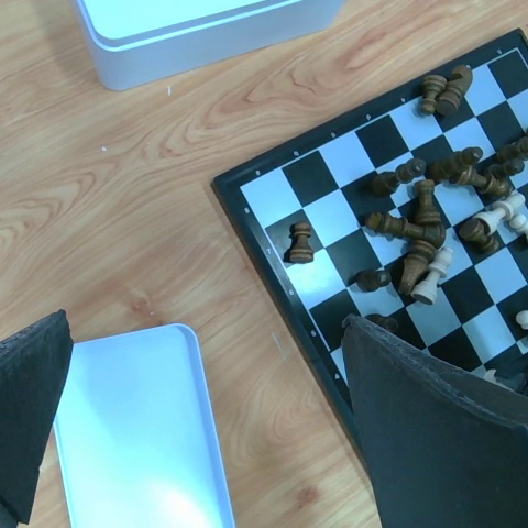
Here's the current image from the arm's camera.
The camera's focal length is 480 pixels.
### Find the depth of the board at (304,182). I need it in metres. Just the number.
0.334

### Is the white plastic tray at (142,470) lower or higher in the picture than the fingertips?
lower

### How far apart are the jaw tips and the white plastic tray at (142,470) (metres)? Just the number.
0.204

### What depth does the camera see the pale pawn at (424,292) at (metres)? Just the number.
0.323

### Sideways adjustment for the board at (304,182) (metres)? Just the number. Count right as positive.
0.066

